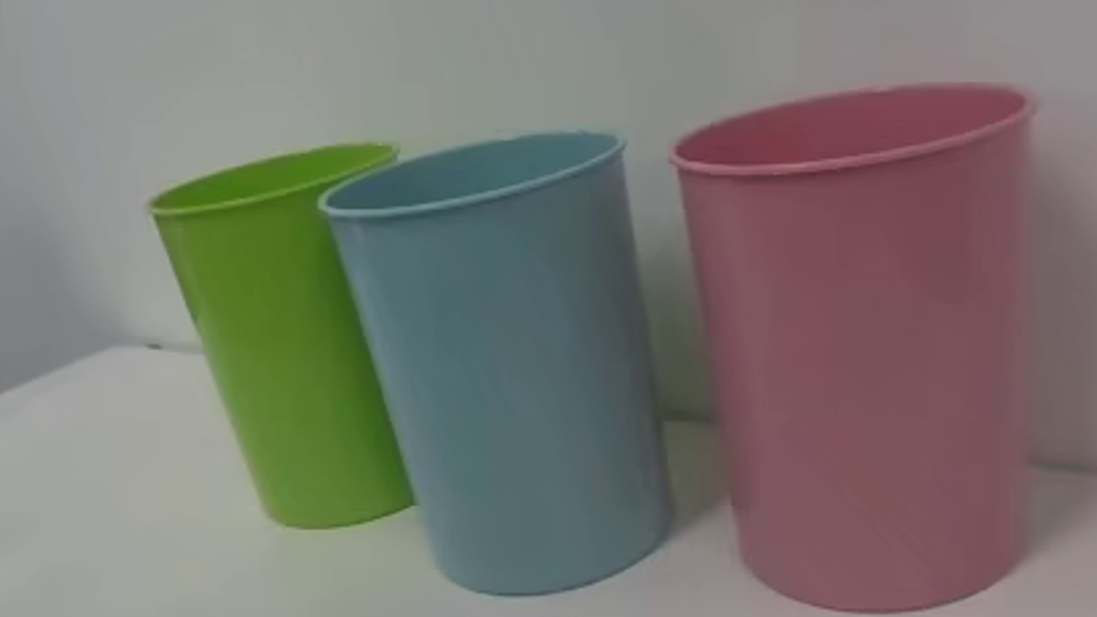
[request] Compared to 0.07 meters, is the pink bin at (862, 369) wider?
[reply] yes
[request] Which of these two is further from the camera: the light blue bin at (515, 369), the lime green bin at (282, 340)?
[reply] the lime green bin
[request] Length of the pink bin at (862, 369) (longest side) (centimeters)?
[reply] 27.0 centimeters
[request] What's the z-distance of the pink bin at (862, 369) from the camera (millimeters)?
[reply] 457 millimeters
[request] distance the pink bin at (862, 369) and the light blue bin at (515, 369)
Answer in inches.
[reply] 6.7 inches
